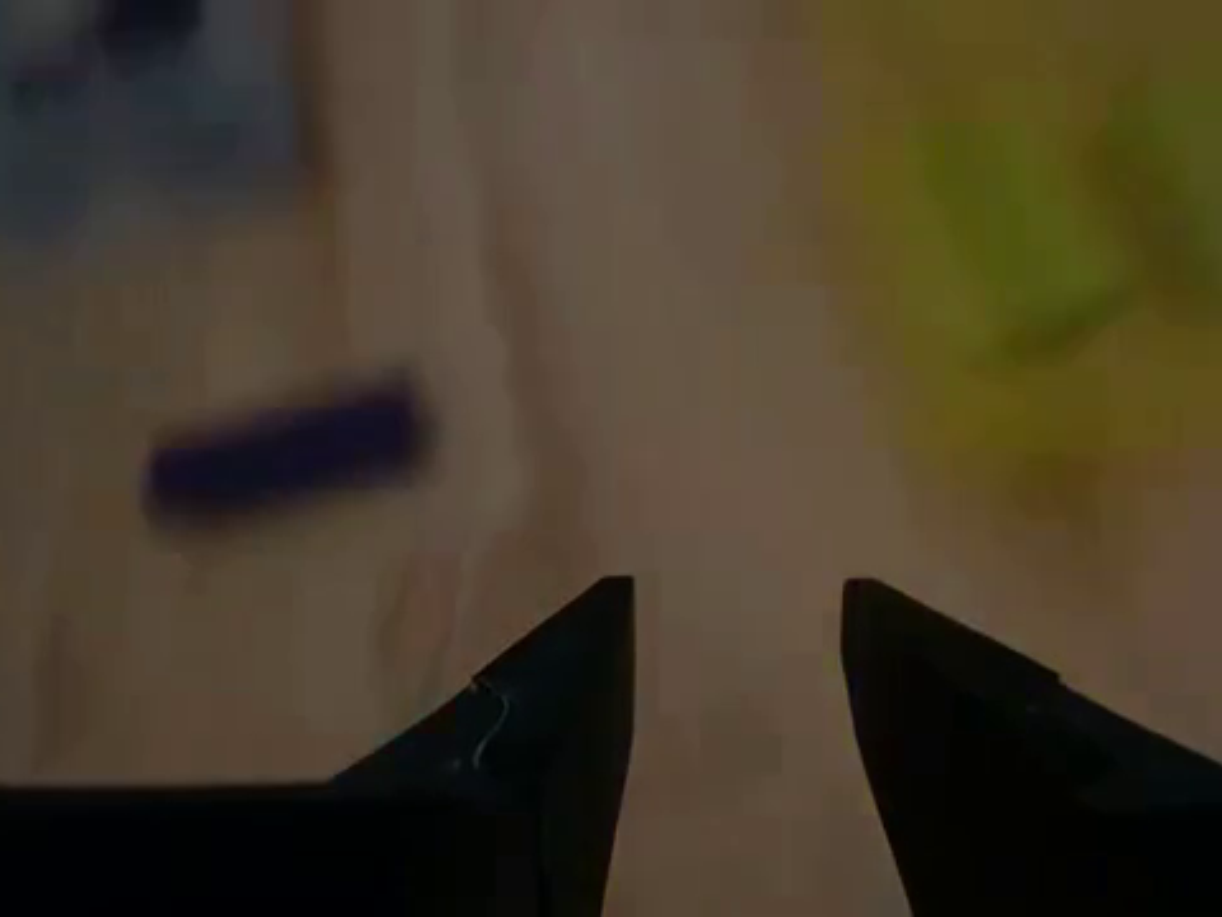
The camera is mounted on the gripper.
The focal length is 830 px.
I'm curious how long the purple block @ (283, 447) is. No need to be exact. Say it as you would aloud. three inches
